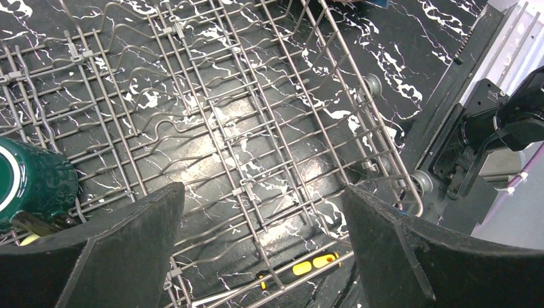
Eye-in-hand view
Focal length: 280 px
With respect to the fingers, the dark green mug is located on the left.
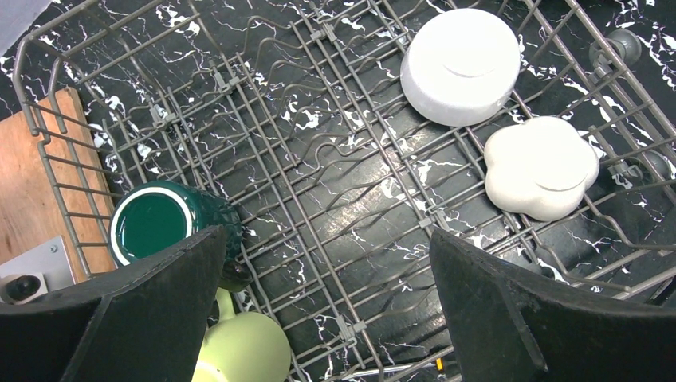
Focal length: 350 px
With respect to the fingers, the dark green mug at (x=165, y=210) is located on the left.
